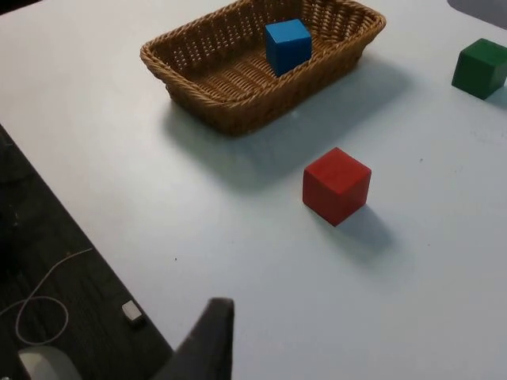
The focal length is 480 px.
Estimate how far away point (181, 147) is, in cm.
59.0
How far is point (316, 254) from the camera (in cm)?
47.3
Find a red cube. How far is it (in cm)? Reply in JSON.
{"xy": [337, 186], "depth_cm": 46.3}
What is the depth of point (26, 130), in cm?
62.7
